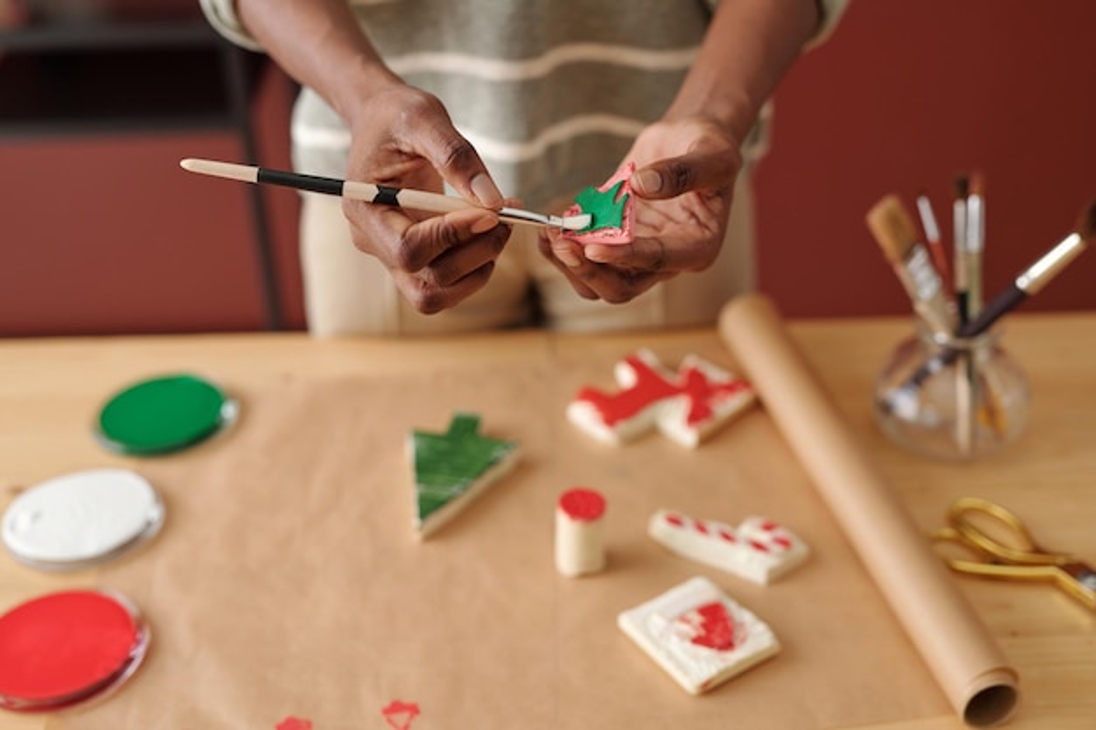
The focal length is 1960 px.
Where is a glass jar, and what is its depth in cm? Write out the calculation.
Pixel: (951, 396)
Opposite edges: (876, 393), (1028, 400)
Apparent size = sqrt((1028 - 876)^2 + (400 - 393)^2) = 152 px
Actual size: about 8.1 cm
Distance = focal length * actual size / apparent size = 1960 * 8.1 / 152 = 104.4 cm
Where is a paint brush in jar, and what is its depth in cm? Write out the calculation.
Pixel: (911, 263)
Opposite edges: (879, 202), (948, 333)
Apparent size = sqrt((948 - 879)^2 + (333 - 202)^2) = 148 px
Actual size: about 7.7 cm
Distance = focal length * actual size / apparent size = 1960 * 7.7 / 148 = 102.0 cm
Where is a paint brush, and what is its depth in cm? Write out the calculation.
Pixel: (375, 193)
Opposite edges: (182, 161), (589, 224)
Apparent size = sqrt((589 - 182)^2 + (224 - 161)^2) = 412 px
Actual size: about 17.7 cm
Distance = focal length * actual size / apparent size = 1960 * 17.7 / 412 = 84.2 cm
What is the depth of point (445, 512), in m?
0.993
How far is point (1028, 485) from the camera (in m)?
1.020
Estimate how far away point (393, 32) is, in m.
1.056
